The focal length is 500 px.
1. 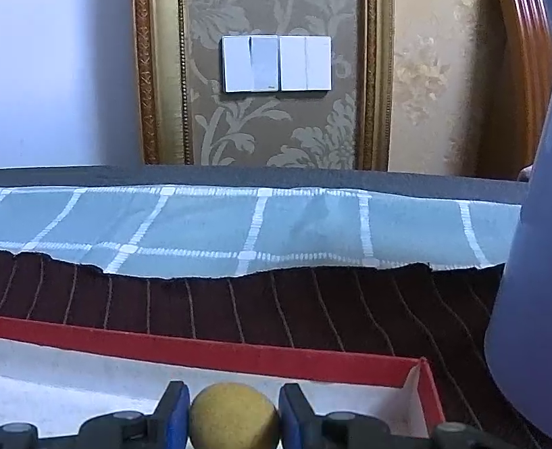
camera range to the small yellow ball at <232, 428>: 11.6 centimetres.
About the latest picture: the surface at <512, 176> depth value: 87.2 centimetres.
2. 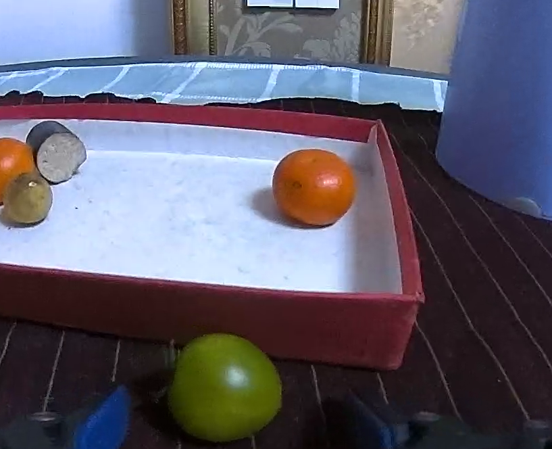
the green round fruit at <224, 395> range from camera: 12.5 centimetres.
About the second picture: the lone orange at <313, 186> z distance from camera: 24.9 centimetres.
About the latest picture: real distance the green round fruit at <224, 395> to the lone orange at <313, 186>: 14.3 centimetres.
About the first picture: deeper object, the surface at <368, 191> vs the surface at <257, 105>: The surface at <257, 105>.
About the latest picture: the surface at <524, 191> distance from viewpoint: 29.6 centimetres.
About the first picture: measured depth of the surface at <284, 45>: 76.1 centimetres.
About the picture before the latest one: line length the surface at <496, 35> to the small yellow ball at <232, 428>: 99.5 centimetres.
